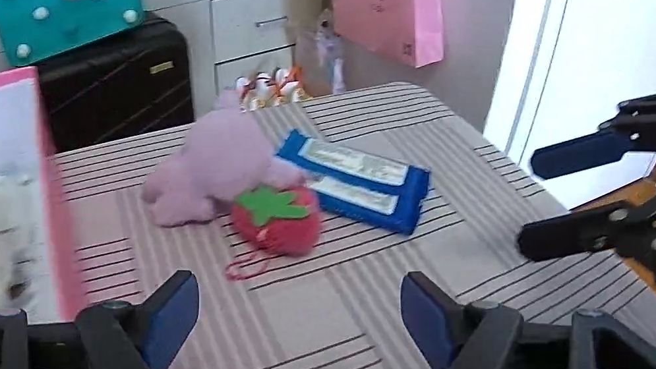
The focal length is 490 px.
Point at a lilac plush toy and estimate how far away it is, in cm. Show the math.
Location: (227, 157)
Opposite edges: (142, 194), (269, 142)
Size in the image = √((269 - 142)² + (194 - 142)²) = 137 px
Real size ≈ 10.7 cm
Distance = focal length × real size / size in the image = 490 × 10.7 / 137 = 38.3 cm
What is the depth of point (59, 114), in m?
0.885
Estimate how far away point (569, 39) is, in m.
0.885
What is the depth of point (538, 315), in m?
0.302
